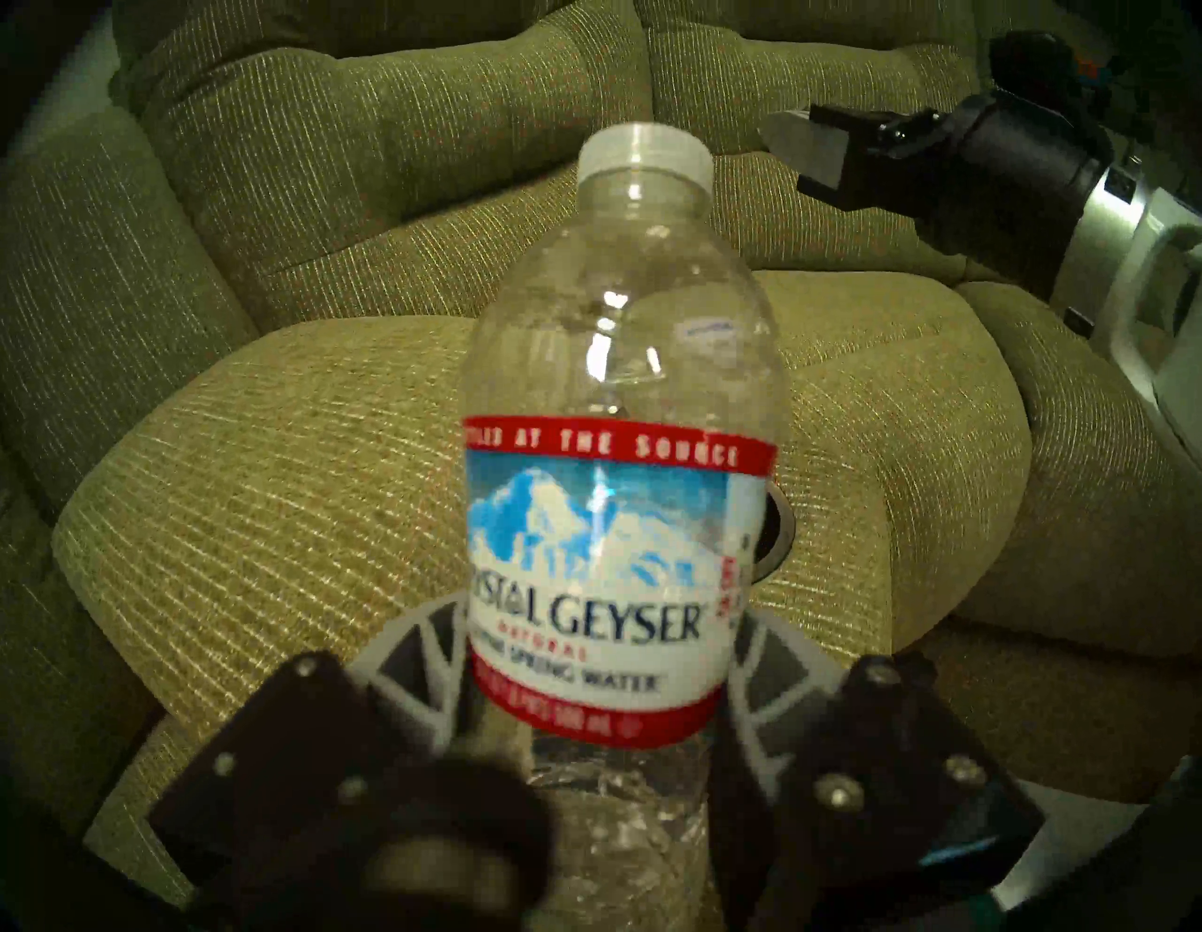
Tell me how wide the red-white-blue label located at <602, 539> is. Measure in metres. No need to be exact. 0.05 metres
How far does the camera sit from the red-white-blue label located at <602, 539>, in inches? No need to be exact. I'd estimate 3 inches.
